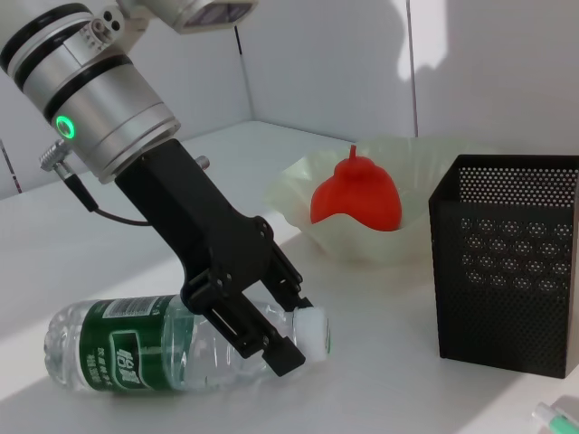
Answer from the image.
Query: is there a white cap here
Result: Yes
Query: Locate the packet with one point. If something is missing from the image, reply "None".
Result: None
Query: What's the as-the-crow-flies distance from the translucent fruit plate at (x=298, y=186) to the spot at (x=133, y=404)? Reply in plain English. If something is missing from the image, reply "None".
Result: That's roughly 27.0 centimetres.
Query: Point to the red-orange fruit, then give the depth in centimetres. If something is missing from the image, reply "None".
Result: (x=355, y=193), 48.3 centimetres
